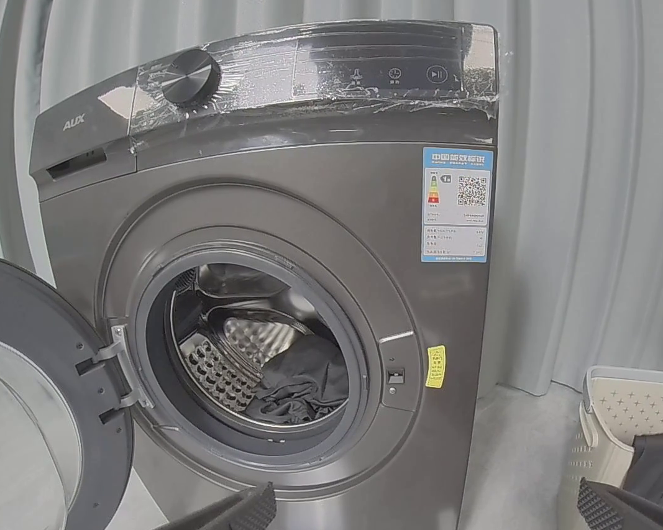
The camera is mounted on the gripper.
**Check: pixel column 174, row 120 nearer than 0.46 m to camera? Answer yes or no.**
Yes.

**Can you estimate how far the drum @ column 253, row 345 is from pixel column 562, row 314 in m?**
About 0.903 m.

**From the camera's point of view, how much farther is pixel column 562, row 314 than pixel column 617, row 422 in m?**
About 0.376 m.

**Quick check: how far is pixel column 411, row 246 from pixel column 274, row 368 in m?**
About 0.382 m.

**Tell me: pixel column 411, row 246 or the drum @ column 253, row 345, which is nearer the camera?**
Pixel column 411, row 246.

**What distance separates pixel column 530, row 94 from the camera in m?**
About 0.768 m.

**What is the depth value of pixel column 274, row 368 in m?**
About 0.578 m.

